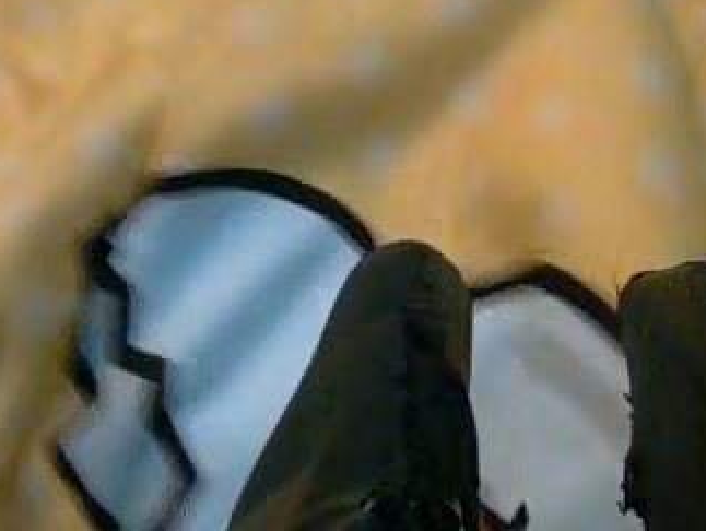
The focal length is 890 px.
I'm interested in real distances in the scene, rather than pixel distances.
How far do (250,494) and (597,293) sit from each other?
0.119 m

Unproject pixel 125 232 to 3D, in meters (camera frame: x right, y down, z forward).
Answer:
(-0.054, -0.008, 0.222)

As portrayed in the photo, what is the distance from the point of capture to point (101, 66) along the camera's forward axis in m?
0.286

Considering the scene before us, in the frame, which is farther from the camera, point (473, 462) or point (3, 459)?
point (3, 459)

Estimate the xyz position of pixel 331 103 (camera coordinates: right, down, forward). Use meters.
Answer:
(-0.005, -0.039, 0.217)

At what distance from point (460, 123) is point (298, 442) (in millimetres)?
142

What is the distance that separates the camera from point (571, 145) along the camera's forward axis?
0.187 metres

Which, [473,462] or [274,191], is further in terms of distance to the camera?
[274,191]

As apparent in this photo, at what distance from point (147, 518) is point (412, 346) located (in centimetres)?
15.5

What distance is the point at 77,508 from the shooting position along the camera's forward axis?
8.69 inches

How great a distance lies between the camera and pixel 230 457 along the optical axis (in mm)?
206

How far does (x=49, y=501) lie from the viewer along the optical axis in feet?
0.732

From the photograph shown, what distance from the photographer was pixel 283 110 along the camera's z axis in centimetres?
22.0

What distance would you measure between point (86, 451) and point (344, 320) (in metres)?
0.154

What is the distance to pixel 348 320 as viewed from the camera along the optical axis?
83mm

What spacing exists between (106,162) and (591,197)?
11.8cm

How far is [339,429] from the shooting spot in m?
0.070

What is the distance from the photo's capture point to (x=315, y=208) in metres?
0.212

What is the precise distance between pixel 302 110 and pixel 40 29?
0.144m

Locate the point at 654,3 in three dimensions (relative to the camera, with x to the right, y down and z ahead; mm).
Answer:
(73, -64, 206)

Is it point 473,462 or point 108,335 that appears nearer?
point 473,462
